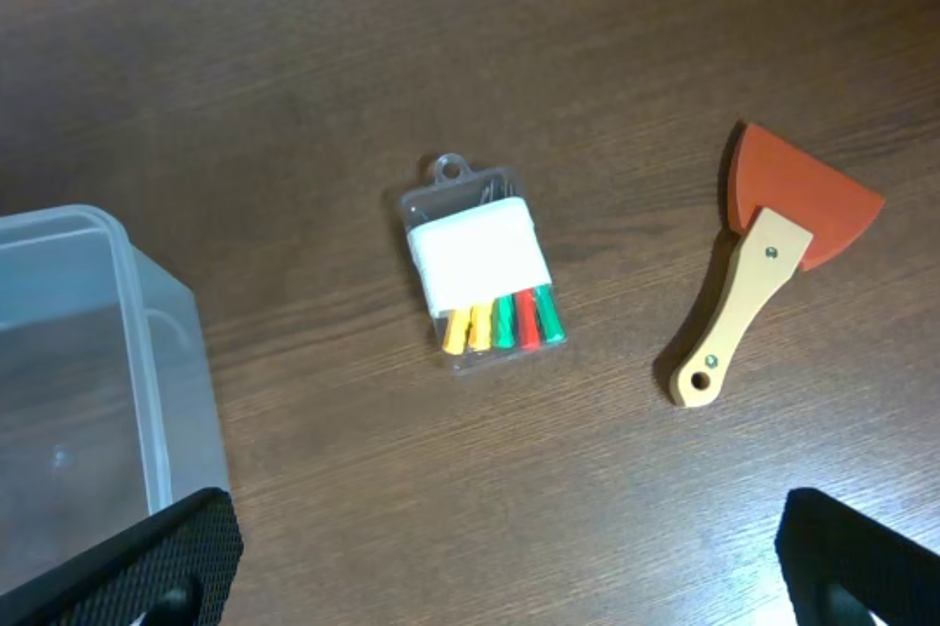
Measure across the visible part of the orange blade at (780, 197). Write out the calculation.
Physical span ≈ 8.5 cm
Edge pixels: (731, 169), (854, 240)
Apparent span = √((854 − 731)² + (240 − 169)²) = 142 px
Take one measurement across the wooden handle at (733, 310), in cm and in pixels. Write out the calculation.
Physical span ≈ 12.9 cm
Edge pixels: (677, 401), (789, 221)
Apparent span = √((789 − 677)² + (401 − 221)²) = 212 px
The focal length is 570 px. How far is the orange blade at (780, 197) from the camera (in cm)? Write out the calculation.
Distance = focal length × physical span ÷ apparent span = 570 × 8.5 ÷ 142 = 34.1 cm
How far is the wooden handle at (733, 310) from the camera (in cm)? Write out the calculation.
Distance = focal length × physical span ÷ apparent span = 570 × 12.9 ÷ 212 = 34.7 cm
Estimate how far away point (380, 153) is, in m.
0.360
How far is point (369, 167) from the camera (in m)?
0.358
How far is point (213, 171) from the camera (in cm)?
35.7
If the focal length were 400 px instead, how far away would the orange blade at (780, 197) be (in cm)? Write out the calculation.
Distance = focal length × physical span ÷ apparent span = 400 × 8.5 ÷ 142 = 23.9 cm
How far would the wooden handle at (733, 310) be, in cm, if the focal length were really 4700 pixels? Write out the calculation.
Distance = focal length × physical span ÷ apparent span = 4700 × 12.9 ÷ 212 = 286.0 cm
